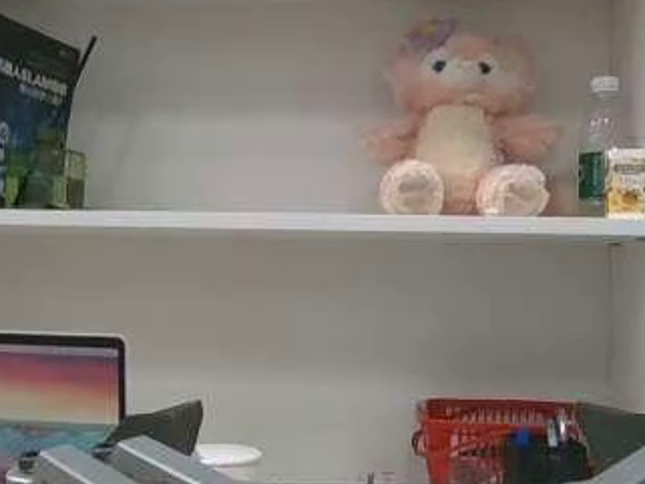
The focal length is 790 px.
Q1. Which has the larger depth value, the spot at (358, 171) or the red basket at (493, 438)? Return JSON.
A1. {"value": "spot at (358, 171)"}

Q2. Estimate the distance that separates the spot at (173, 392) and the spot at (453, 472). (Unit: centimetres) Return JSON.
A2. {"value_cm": 42.8}

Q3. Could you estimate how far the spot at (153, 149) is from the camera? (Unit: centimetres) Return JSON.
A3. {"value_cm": 114.6}

